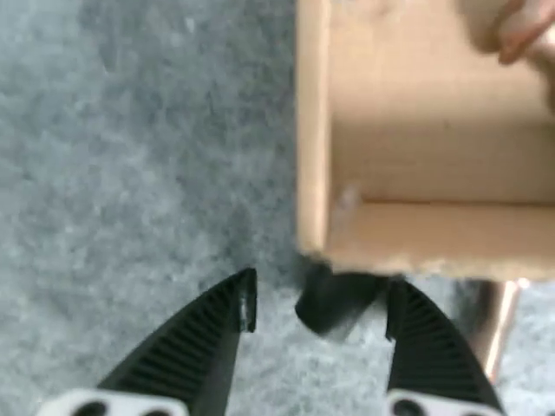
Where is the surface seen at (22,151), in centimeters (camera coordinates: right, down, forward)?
(-8.0, -1.7, 11.8)

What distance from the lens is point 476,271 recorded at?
66mm

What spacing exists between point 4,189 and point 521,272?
13.9cm

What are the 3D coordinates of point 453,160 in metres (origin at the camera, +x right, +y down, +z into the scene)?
(0.044, -0.013, 0.104)

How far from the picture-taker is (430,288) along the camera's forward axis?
114 millimetres

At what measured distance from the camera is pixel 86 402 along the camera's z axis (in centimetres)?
6.9

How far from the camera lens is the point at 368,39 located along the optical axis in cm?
10.0

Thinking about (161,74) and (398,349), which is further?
(161,74)

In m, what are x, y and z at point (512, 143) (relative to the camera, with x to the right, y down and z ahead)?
(0.058, -0.017, 0.102)

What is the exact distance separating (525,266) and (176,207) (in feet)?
0.29

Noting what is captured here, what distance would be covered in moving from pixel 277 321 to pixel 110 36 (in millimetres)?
95

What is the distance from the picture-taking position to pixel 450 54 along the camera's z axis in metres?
0.10

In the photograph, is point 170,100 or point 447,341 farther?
point 170,100

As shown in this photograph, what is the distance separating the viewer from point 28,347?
131 mm

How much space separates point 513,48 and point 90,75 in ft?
0.37

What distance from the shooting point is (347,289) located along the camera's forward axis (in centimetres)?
10.2

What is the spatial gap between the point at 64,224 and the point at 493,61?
0.13 m

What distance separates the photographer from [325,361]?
0.12 m

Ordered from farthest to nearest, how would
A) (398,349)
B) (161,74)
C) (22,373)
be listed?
(22,373) → (161,74) → (398,349)

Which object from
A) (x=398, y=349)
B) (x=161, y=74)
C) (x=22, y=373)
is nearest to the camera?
(x=398, y=349)

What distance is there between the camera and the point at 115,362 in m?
0.13
